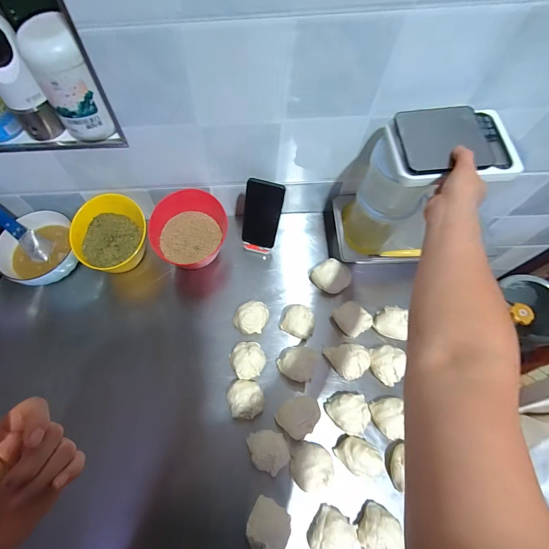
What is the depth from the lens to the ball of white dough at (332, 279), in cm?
64.5
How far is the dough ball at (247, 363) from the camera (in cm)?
59.8
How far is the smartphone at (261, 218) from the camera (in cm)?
63.4
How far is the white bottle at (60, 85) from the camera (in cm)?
49.0
